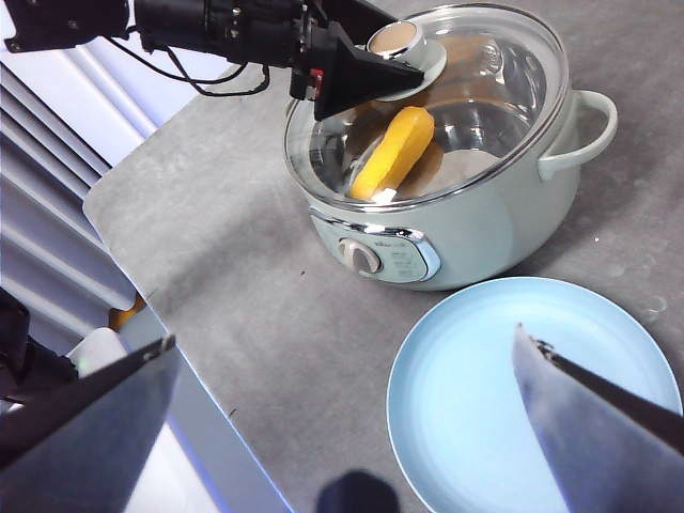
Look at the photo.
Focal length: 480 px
distance from camera to the steamer located at (481, 236):
36.7cm
distance, fingertips to the yellow corn located at (392, 153):
35.1cm
TCP lateral offset to the steamer located at (481, 236):
10.0cm to the right
